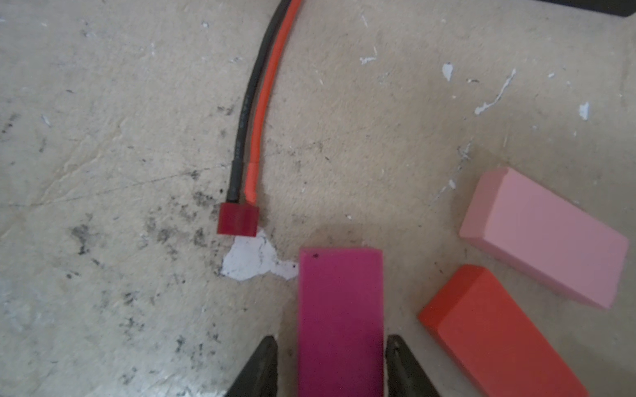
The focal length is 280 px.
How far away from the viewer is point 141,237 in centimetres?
10.3

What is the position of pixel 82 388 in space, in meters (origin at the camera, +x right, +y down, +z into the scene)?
(-0.078, 0.059, 0.097)

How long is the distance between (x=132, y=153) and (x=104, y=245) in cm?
3.2

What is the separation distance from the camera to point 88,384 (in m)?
0.10

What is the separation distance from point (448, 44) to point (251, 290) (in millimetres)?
130

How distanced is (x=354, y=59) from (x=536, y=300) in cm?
12.5

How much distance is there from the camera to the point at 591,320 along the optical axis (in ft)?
0.38

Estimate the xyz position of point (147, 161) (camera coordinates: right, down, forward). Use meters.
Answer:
(-0.063, -0.013, 0.105)

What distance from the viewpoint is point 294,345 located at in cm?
10.4

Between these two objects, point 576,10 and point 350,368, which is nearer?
point 350,368

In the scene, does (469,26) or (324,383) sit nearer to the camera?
(324,383)

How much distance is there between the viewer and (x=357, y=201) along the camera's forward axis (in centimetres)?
11.2

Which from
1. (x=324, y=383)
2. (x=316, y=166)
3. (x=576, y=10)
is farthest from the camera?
(x=576, y=10)

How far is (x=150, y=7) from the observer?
0.11 meters

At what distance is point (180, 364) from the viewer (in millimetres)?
100

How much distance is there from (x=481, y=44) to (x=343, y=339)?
0.439ft

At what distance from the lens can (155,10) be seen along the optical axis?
111 millimetres

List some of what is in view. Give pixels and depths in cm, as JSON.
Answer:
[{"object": "floor", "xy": [109, 163], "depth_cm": 10.4}, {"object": "magenta block", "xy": [341, 291], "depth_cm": 8.8}, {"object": "pink block", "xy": [543, 237], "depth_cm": 10.2}]
